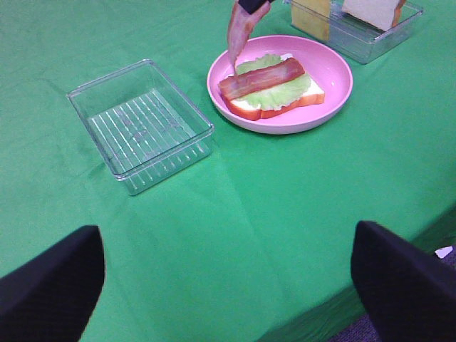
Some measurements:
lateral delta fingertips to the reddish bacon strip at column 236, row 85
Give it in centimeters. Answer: right 2.1 cm
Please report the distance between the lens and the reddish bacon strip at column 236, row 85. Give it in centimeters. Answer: approx. 51.2 cm
